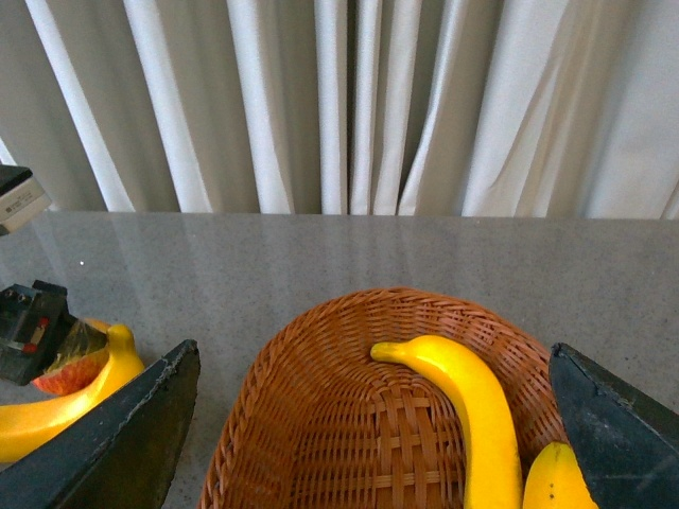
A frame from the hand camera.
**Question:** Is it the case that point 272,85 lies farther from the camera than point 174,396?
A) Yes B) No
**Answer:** A

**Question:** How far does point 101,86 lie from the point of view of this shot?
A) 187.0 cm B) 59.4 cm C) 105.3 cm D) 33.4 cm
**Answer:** B

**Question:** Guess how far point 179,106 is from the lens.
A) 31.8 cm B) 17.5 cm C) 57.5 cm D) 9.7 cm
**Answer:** C

